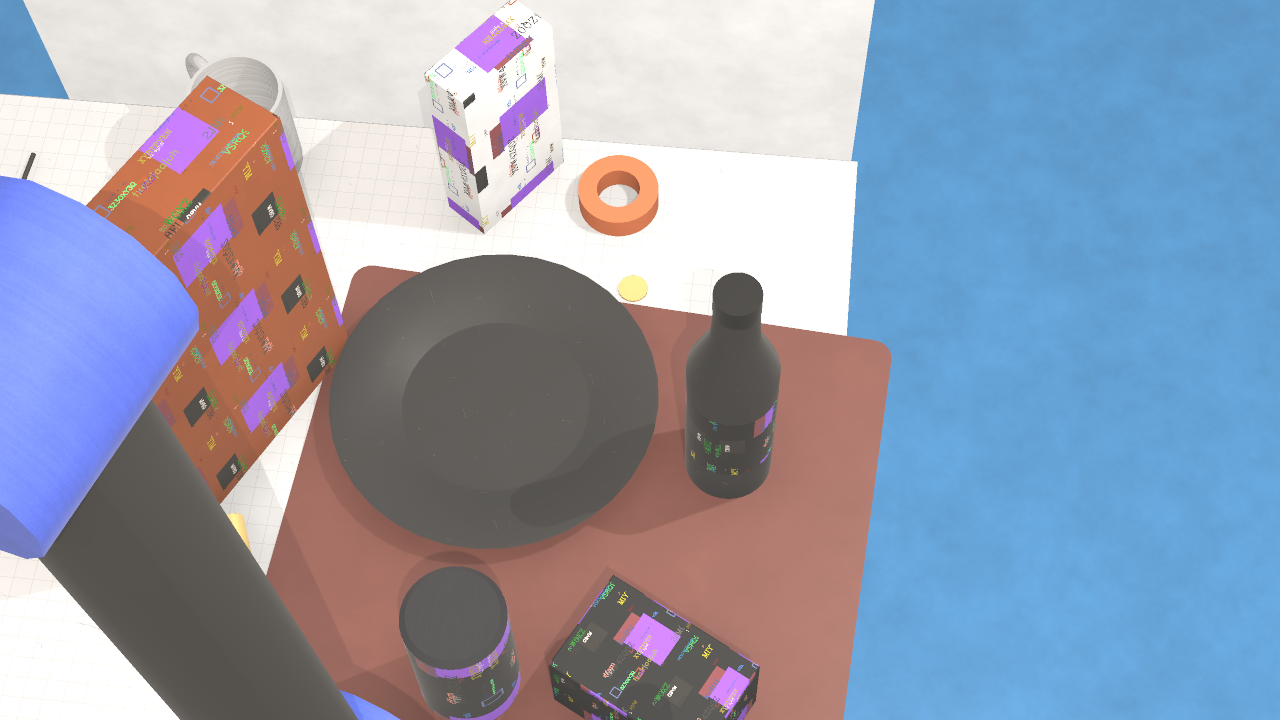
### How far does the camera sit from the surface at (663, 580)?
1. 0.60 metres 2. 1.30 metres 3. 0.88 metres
2.

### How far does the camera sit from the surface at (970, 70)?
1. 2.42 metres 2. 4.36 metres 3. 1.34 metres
1.

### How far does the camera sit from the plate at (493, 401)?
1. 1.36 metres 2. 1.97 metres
1.

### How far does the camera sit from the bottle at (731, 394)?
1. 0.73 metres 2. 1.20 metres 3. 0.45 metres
2.

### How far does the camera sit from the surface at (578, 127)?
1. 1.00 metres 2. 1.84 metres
2.

